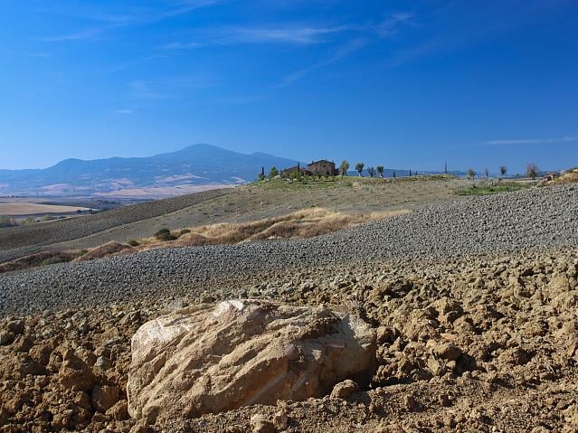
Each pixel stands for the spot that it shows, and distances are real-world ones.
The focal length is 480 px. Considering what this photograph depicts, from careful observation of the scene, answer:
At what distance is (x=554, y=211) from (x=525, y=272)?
862 cm

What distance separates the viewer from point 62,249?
3717 centimetres

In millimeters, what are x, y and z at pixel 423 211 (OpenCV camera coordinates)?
(5949, -230, 21777)

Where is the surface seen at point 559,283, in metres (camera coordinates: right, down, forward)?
(4.35, 1.08, 8.04)

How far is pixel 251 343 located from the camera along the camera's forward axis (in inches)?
227

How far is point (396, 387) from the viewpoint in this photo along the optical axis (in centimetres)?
506

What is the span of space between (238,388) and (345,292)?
475 cm

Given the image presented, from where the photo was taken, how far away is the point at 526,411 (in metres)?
4.18

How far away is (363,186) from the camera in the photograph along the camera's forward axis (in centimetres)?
5352

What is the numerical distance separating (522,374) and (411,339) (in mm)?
1969

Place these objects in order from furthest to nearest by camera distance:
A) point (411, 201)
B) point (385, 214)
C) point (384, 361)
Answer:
point (411, 201) > point (385, 214) > point (384, 361)

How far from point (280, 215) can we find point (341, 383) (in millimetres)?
32712

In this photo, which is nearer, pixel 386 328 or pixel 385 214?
pixel 386 328

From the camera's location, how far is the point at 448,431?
13.0ft

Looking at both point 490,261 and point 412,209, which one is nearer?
point 490,261

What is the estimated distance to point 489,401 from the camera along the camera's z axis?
15.1 feet

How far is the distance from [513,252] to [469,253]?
1050 millimetres

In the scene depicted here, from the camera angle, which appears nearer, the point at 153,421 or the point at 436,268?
the point at 153,421

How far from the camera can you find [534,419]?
13.3 ft

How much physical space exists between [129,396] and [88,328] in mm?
3844

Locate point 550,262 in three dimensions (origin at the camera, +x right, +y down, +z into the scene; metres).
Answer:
(5.05, 0.90, 9.64)

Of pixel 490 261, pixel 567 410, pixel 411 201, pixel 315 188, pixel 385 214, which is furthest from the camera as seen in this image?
pixel 315 188

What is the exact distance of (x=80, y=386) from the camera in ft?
20.9
